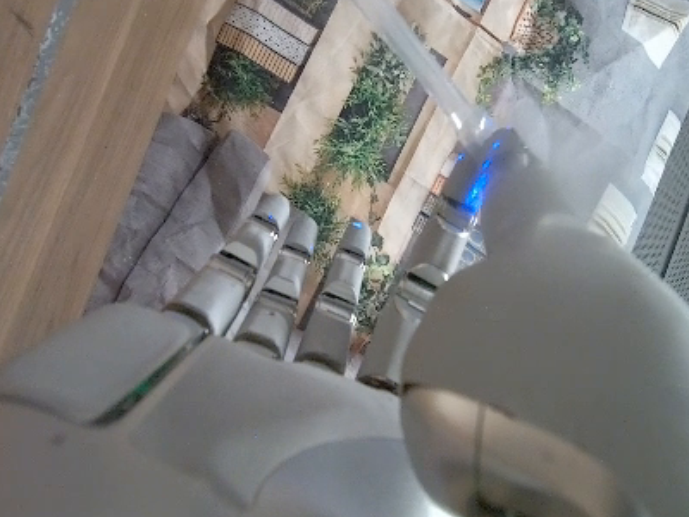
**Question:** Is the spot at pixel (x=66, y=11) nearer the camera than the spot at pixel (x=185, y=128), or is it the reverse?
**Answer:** The spot at pixel (x=66, y=11)

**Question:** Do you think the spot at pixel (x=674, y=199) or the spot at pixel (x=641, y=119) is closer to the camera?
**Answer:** The spot at pixel (x=641, y=119)

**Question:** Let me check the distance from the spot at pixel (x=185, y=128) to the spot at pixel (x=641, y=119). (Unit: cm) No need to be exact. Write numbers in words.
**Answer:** Seventy-seven centimetres

